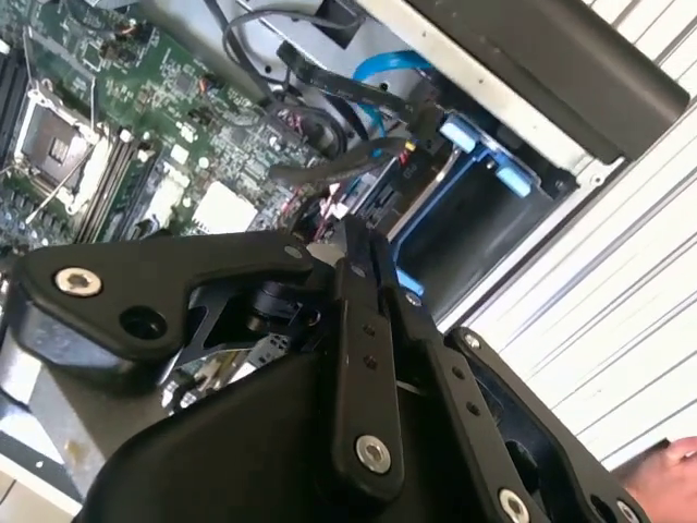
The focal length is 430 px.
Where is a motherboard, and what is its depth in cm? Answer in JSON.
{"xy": [129, 142], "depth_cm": 35.1}
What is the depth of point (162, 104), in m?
0.351
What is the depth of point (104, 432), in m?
0.063
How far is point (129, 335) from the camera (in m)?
0.067
